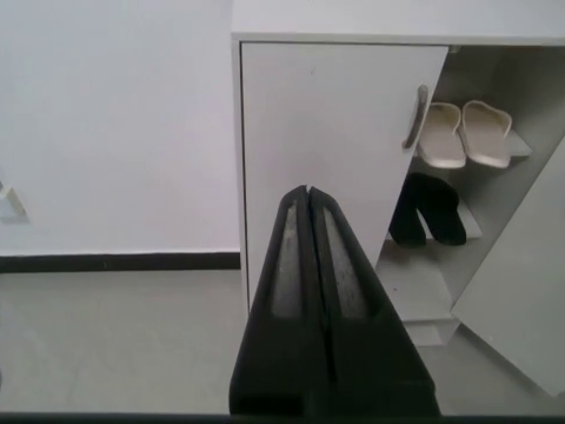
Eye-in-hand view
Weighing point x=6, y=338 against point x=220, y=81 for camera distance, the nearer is point x=220, y=81.
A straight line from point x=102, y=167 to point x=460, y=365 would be 1.028 m long.
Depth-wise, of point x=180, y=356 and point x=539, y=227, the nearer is point x=539, y=227.
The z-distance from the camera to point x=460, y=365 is 1.012 m.
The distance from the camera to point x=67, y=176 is 0.902 m.
